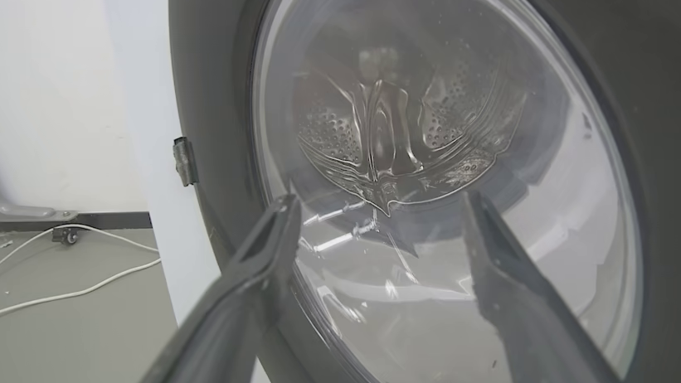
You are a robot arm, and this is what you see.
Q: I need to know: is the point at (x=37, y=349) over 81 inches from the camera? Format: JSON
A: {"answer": false}
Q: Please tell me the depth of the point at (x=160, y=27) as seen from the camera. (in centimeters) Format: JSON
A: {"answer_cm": 39.1}
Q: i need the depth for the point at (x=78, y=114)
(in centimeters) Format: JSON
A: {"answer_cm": 104.3}
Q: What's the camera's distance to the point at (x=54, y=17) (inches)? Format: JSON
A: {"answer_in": 37.1}
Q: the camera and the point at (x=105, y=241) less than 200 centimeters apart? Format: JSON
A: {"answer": true}
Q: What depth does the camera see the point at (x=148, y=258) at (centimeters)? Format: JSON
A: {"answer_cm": 106.3}
